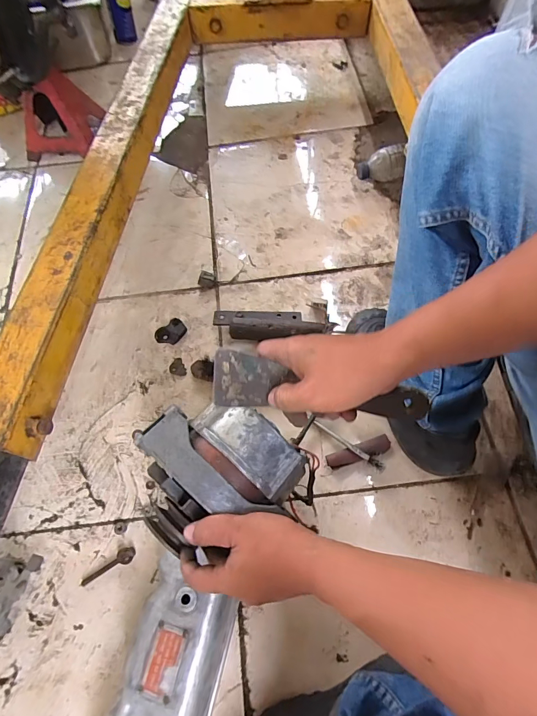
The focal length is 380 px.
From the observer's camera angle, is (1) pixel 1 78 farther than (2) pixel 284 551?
Yes

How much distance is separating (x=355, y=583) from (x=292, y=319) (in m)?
0.47

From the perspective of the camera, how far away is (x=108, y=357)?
2.227 feet

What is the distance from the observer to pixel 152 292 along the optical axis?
736 millimetres

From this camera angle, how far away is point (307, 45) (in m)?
1.02

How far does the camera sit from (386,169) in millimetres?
805

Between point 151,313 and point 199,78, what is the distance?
0.73 m

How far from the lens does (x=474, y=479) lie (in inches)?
22.49

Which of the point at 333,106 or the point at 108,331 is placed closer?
the point at 108,331

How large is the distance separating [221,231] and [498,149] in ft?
1.91

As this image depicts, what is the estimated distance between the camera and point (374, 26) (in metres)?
0.86

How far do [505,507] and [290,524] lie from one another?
390 millimetres

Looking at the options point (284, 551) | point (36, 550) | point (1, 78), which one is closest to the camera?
point (284, 551)

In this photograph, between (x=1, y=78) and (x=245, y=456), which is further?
(x=1, y=78)

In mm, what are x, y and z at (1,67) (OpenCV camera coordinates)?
(-419, -457, 601)

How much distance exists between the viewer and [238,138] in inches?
35.89

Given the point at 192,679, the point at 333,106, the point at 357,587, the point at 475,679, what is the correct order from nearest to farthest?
the point at 475,679
the point at 357,587
the point at 192,679
the point at 333,106

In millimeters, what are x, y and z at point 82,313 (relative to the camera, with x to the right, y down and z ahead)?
(-278, -67, 573)

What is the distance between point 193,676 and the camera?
417 mm

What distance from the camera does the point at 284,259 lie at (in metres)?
0.76

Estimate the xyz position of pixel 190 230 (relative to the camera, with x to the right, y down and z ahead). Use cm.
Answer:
(-16.4, -26.7, 80.1)

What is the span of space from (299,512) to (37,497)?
1.300ft

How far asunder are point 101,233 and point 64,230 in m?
0.05
